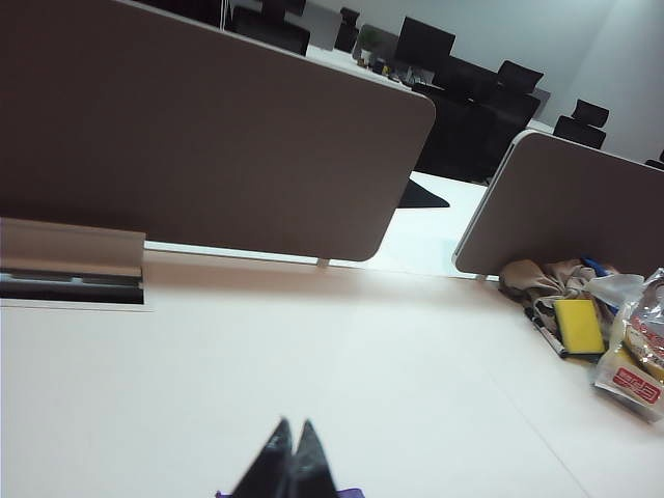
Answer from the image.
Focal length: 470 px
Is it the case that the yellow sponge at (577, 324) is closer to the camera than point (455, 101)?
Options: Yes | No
Yes

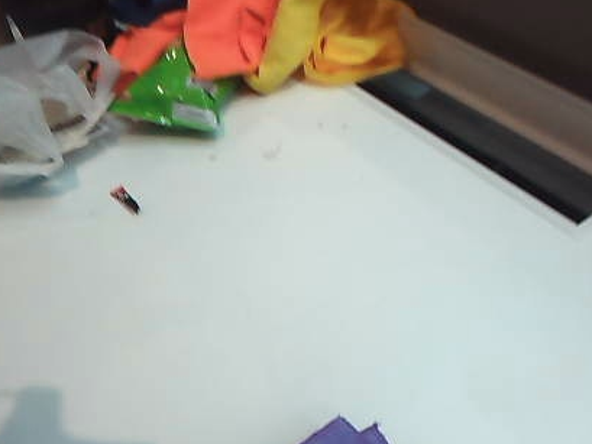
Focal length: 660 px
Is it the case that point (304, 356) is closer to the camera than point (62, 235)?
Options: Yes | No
Yes

